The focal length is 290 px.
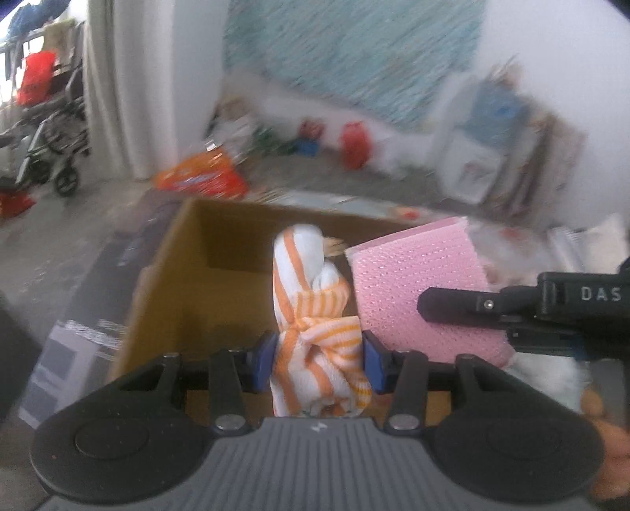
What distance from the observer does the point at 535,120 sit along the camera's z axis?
46.88 inches

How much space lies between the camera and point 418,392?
73 mm

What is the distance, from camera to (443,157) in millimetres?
1646

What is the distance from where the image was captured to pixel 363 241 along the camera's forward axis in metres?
0.350

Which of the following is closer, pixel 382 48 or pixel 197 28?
pixel 197 28

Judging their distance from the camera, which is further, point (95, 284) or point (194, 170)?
point (194, 170)

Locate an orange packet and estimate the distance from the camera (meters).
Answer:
(201, 179), 1.250 meters

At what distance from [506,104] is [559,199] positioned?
777mm

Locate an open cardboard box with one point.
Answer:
(173, 275)

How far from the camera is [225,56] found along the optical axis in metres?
1.330

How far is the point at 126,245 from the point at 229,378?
0.492 meters

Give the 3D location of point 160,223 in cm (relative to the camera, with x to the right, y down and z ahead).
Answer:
(-29.8, -8.4, 49.7)

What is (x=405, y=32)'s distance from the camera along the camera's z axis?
1.154 m

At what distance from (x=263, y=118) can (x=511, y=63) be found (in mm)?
1513

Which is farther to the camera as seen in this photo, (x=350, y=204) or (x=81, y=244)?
(x=81, y=244)

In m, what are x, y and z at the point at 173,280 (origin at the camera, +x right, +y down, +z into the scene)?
(-0.139, 0.012, 0.258)

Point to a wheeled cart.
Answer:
(59, 130)

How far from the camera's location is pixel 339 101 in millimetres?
1504

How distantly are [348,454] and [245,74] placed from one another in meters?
1.851

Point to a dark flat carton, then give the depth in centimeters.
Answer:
[79, 342], 31.1 centimeters

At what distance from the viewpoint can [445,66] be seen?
1253 millimetres
